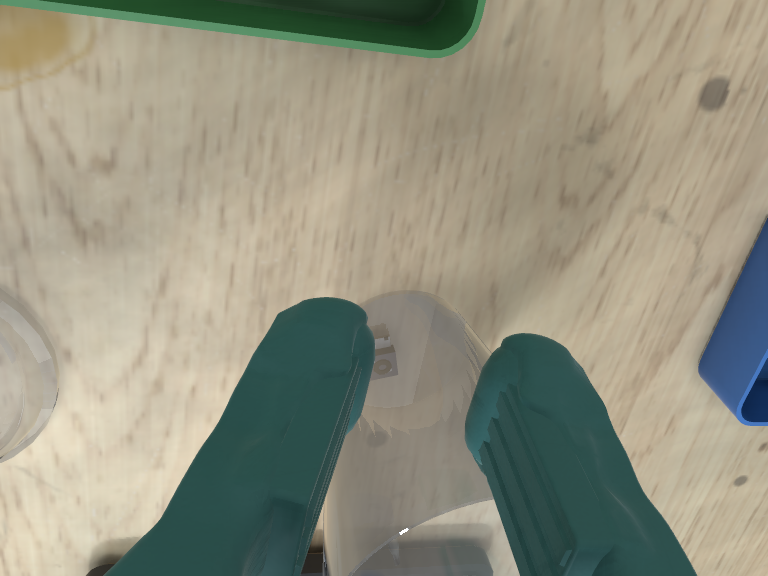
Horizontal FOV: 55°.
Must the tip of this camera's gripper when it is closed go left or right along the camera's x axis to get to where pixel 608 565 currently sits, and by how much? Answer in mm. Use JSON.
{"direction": "right", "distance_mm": 20}

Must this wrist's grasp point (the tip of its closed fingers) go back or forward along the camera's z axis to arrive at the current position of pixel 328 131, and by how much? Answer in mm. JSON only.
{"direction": "forward", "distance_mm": 109}

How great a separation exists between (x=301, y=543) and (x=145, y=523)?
0.804ft

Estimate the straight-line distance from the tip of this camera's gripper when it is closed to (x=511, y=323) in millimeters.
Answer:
170

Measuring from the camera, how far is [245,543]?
0.260ft

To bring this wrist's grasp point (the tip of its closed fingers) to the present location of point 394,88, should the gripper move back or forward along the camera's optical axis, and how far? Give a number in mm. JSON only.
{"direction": "forward", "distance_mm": 106}

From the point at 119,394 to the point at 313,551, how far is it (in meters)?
0.12

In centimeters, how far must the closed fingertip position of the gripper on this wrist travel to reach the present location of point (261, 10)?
12.6

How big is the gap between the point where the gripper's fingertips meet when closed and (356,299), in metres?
0.15

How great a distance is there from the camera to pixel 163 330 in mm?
258

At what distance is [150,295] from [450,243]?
0.10 meters

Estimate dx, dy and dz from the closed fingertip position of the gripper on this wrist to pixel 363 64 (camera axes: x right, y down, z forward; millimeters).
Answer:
(-12, -82, 100)

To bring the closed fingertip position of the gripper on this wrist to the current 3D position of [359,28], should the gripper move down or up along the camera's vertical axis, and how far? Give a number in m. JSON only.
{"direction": "up", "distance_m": 0.086}

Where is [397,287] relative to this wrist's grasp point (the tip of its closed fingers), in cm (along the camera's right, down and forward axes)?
(-0.1, -1.4, 14.5)

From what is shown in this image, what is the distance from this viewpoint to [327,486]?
0.332 feet

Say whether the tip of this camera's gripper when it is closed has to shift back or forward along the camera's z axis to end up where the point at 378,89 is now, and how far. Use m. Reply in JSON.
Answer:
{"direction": "forward", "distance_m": 0.105}

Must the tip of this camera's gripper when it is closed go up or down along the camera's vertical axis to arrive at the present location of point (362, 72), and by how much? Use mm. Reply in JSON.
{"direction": "up", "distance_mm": 80}

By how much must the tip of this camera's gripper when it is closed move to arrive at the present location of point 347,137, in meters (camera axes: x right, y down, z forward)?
(-0.018, -0.062, 0.112)

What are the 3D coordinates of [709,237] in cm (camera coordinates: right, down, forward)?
(12.5, -1.9, 28.3)

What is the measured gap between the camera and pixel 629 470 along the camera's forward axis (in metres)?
0.10
